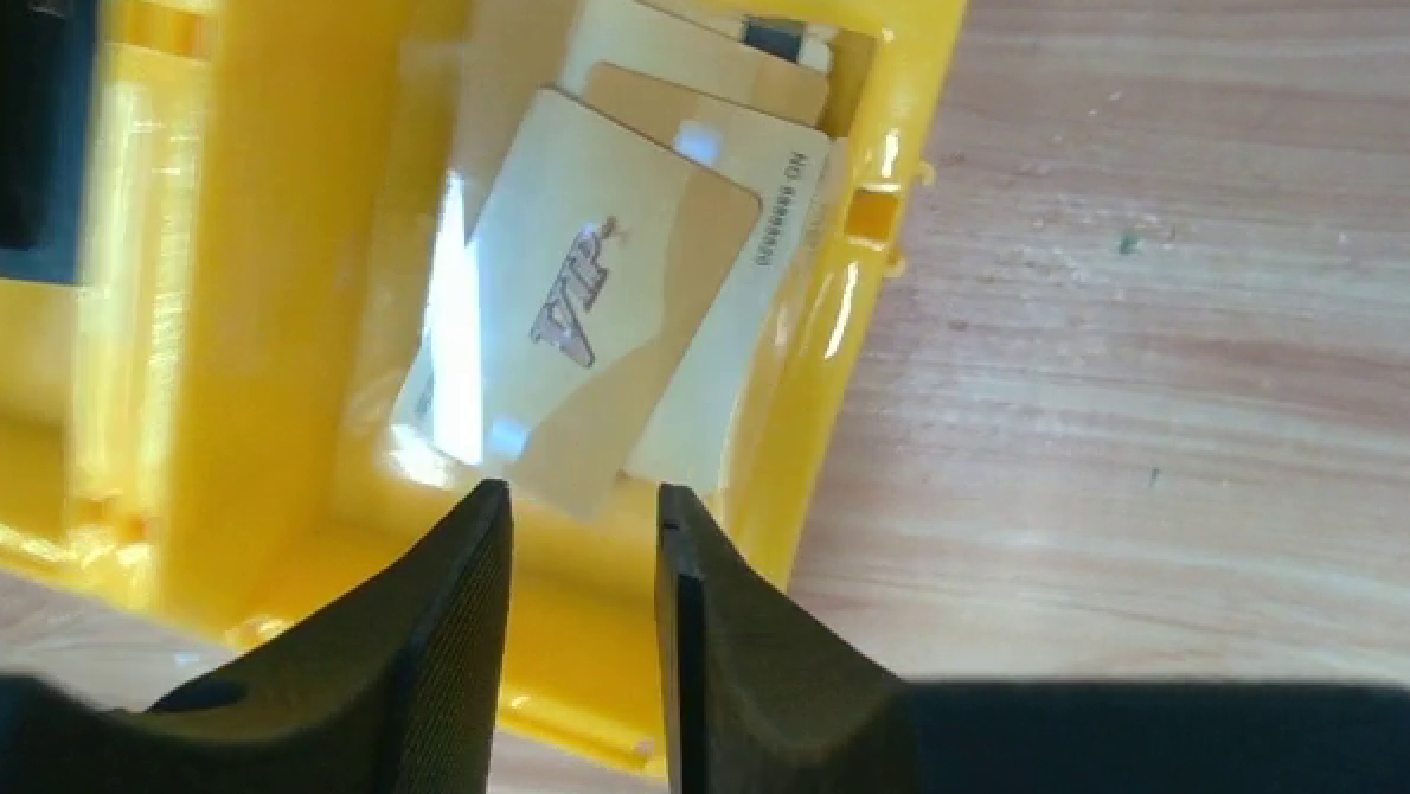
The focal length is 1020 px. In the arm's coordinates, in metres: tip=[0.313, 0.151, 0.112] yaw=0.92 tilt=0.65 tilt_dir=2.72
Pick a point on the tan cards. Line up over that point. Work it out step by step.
Tan cards: at (591, 302)
Going straight down, the gripper lands at: (658, 387)
Offset right in the picture ≈ -0.014 m
Offset up in the picture ≈ 0.020 m
Picture right, in the arm's axes = (cos(yaw), sin(yaw)) = (cos(0.92), sin(0.92)) = (0.606, 0.796)
Picture up, in the arm's axes = (-sin(yaw), cos(yaw)) = (-0.796, 0.606)
Move = offset right · picture right + offset up · picture up = -0.014 · (0.606, 0.796) + 0.020 · (-0.796, 0.606) = (-0.024, 0.001) m
Goal = tip + move = (0.313, 0.151) + (-0.024, 0.001) = (0.289, 0.152) m
Distance to move = √((-0.024)² + 0.001²) = 0.024 m
Lined up before the move (within 0.02 m)? 0.024 ≥ 0.02, so no
